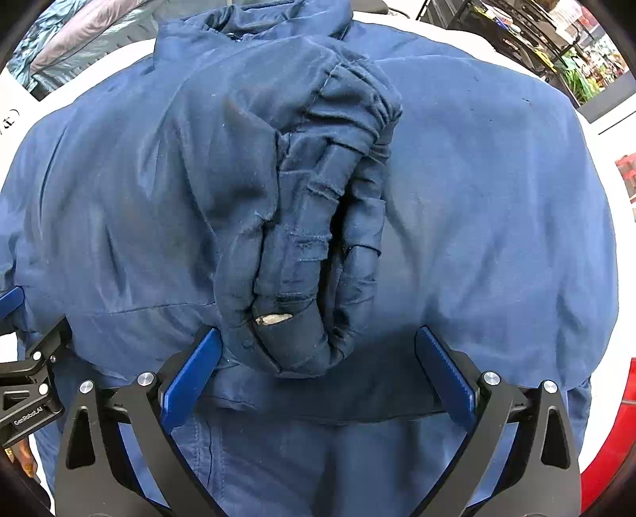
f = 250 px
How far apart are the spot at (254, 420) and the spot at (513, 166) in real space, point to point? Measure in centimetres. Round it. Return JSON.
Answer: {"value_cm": 20}
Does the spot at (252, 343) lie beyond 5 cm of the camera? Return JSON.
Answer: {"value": true}
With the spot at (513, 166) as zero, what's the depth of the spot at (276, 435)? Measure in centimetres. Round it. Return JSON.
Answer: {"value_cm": 2}
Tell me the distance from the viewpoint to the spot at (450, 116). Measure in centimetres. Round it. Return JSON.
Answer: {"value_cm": 10}
